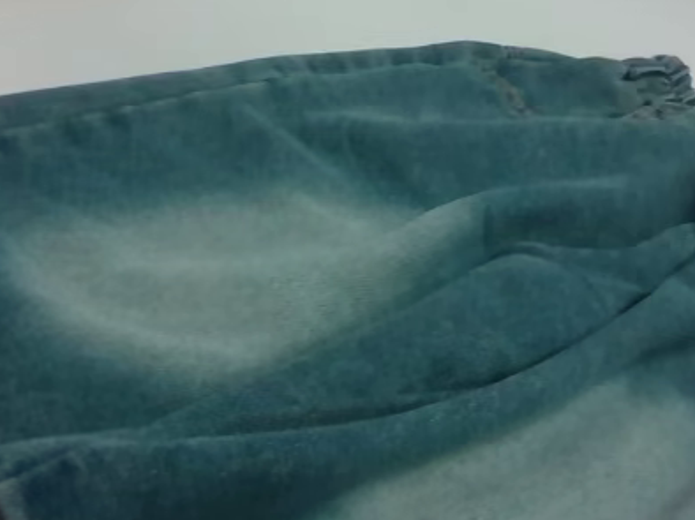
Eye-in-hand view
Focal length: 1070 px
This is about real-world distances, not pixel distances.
distance from pixel (621, 210) to pixel (380, 439): 8 inches
estimated 3D distance, pixel (565, 221) to pixel (196, 201): 6 inches
pixel (380, 439)-pixel (669, 201) closer to camera: pixel (380, 439)
camera depth of pixel (621, 210): 17 inches
pixel (196, 201) rearward offset from pixel (85, 453): 7 inches
camera depth of pixel (321, 353): 12 inches
pixel (565, 221) camera depth: 17 inches
range pixel (321, 353) to pixel (669, 201): 9 inches
